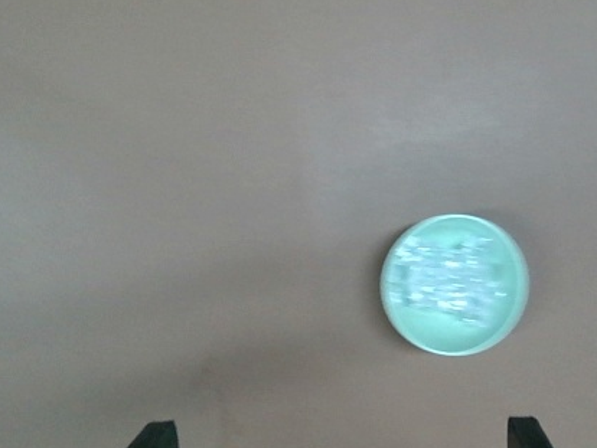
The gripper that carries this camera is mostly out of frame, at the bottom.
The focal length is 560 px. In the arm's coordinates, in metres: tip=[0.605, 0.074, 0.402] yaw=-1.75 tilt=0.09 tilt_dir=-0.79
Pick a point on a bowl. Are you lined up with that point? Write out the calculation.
Bowl: at (414, 329)
Going straight down, the gripper lands at: (346, 268)
Offset right in the image ≈ 0.065 m
Offset up in the image ≈ -0.057 m
Image right, in the arm's axes = (cos(yaw), sin(yaw)) = (cos(-1.75), sin(-1.75)) = (-0.178, -0.984)
Image up, in the arm's axes = (-sin(yaw), cos(yaw)) = (0.984, -0.178)
Move = offset right × image right + offset up × image up = 0.065 × (-0.178, -0.984) + (-0.057) × (0.984, -0.178) = (-0.068, -0.054) m
New position = tip + move = (0.605, 0.074) + (-0.068, -0.054) = (0.537, 0.020) m
Length of the move = √((-0.068)² + (-0.054)²) = 0.087 m
Lined up (within 0.02 m)? 0.087 ≥ 0.02, so no
